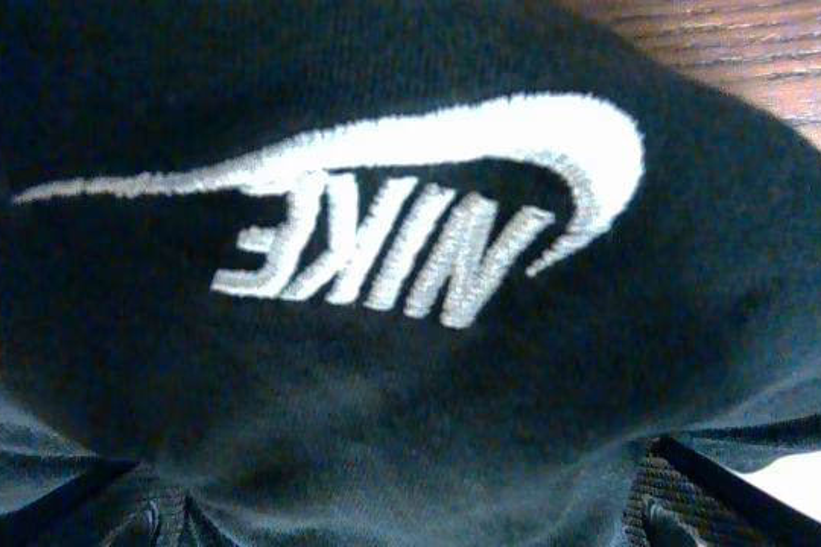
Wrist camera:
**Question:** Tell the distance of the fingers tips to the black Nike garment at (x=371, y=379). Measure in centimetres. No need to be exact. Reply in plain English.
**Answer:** From the end effector fingertips to the black Nike garment at (x=371, y=379) it is 3 cm.

